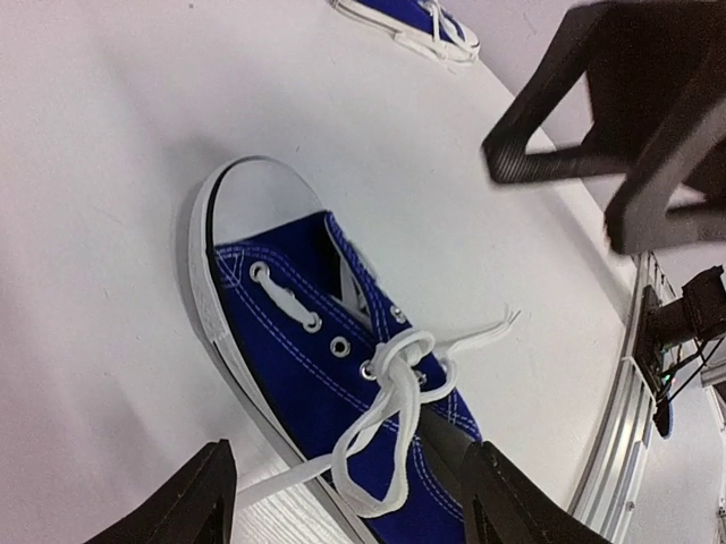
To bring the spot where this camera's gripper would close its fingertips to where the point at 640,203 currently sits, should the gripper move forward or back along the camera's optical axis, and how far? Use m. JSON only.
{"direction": "back", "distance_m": 0.035}

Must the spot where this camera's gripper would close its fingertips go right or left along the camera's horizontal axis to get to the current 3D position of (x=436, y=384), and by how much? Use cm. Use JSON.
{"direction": "right", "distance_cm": 3.7}

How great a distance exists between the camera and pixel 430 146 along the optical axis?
0.37m

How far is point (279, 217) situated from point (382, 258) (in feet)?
0.33

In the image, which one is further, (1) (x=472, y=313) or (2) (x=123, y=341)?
(1) (x=472, y=313)

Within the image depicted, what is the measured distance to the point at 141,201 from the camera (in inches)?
7.91

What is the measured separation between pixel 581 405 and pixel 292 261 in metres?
0.32

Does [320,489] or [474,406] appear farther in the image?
[474,406]

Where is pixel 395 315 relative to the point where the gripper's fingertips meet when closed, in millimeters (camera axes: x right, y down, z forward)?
(19, -29, 80)

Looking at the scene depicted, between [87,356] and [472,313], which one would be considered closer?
[87,356]

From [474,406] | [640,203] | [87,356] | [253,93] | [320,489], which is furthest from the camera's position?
[253,93]

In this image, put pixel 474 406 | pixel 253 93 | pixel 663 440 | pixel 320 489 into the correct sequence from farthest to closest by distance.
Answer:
pixel 663 440, pixel 253 93, pixel 474 406, pixel 320 489

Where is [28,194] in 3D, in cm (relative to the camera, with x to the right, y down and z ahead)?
(-18.6, -4.0, 16.5)

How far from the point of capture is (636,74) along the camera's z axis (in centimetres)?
9.8

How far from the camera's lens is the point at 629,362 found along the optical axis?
383mm

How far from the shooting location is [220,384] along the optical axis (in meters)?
0.18

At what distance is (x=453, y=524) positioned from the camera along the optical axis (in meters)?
0.15

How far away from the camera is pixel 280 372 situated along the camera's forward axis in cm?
17.0

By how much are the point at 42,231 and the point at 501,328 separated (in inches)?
13.06

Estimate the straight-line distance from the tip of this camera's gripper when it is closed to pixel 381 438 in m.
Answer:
0.08

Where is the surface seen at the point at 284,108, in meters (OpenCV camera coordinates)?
(-0.056, -0.127, 0.292)

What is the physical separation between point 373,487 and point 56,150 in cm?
26.2

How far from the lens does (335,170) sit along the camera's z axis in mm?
288

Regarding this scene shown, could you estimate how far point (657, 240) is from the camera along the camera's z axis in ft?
0.21

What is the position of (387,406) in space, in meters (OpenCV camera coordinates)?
(0.014, 0.060, 0.155)

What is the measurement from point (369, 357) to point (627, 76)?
15.8cm

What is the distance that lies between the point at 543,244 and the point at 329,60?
30.6 centimetres
